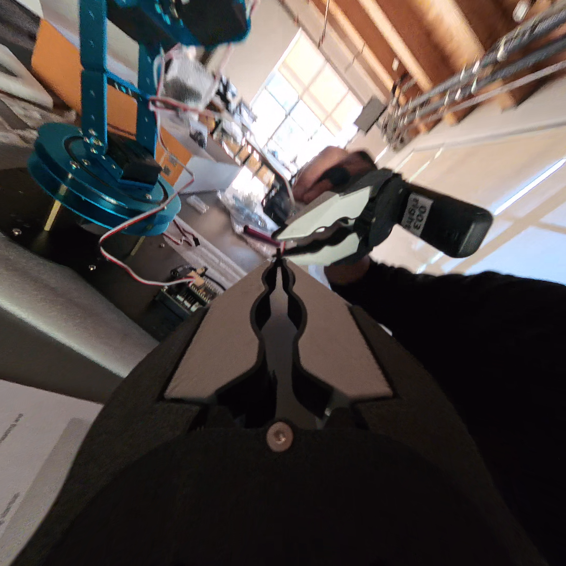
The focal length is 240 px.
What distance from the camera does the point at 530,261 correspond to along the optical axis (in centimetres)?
182.5

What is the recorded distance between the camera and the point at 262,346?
0.078m

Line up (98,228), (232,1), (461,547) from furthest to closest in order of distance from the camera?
(98,228)
(232,1)
(461,547)

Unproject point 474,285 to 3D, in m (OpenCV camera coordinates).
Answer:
(0.300, 0.004, 0.372)

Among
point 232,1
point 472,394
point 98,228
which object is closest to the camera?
point 232,1

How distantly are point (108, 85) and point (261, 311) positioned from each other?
52.5cm

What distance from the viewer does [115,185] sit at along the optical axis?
0.693 feet

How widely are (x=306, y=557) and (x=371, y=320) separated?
6.6 centimetres

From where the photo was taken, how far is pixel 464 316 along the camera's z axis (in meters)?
0.357

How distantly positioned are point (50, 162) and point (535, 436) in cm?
50.2

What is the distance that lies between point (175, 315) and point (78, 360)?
0.290 feet

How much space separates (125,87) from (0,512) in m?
0.302

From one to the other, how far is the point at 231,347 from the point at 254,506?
42mm

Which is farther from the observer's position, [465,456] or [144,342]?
[144,342]

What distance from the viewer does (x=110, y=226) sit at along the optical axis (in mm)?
212

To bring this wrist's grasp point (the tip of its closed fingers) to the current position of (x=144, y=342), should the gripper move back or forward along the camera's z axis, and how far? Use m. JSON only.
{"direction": "forward", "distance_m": 0.066}

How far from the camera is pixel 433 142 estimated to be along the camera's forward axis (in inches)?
173.27

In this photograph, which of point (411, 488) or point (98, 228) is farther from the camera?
point (98, 228)

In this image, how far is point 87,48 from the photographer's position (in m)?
0.184

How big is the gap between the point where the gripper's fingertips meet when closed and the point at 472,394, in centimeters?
31.6

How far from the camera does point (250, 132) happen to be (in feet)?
11.327

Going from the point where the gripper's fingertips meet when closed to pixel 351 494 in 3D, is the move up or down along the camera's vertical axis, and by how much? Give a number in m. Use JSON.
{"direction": "down", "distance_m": 0.053}

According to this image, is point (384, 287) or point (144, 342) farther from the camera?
point (384, 287)

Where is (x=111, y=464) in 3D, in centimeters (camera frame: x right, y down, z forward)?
(-3.6, 3.9, 5.0)

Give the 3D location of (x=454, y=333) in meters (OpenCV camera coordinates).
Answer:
(0.255, 0.076, 0.353)

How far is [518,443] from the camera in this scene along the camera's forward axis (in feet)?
0.789

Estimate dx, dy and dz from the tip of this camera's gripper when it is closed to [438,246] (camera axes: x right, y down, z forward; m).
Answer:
(0.145, -0.020, 0.068)
